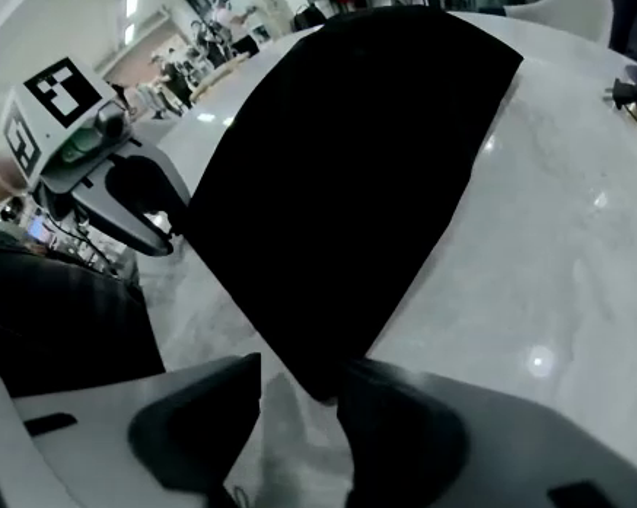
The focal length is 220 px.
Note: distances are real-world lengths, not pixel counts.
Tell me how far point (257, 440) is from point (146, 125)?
1246 millimetres

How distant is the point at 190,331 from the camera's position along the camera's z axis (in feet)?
0.536

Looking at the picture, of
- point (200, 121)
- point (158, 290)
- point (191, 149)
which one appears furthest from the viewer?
point (200, 121)

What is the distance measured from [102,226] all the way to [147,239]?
0.135 feet

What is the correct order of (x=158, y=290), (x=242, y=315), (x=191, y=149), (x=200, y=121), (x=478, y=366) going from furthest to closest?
(x=200, y=121) > (x=191, y=149) > (x=158, y=290) > (x=242, y=315) > (x=478, y=366)

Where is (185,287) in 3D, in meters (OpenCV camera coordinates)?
(-0.125, 0.032, 0.186)

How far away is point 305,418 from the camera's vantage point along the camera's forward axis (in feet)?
0.356

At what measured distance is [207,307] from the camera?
0.166 m

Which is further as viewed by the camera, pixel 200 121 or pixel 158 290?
pixel 200 121

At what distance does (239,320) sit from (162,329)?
9.9cm

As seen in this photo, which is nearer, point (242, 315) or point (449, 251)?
point (449, 251)

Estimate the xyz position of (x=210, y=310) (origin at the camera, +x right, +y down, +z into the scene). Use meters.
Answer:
(-0.087, 0.047, 0.163)

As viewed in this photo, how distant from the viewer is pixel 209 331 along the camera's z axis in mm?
157

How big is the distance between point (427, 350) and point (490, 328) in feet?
0.110

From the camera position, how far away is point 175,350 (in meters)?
0.161

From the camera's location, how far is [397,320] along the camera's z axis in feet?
0.372

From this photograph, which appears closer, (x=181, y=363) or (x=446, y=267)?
(x=446, y=267)

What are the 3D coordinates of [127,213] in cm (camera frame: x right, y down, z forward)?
(-16.1, -3.5, 14.7)

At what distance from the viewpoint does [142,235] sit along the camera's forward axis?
15.3cm

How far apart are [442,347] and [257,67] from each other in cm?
64.2

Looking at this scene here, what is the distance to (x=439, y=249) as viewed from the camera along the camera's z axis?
11.8cm

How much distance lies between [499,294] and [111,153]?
0.996ft

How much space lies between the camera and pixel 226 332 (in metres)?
0.150
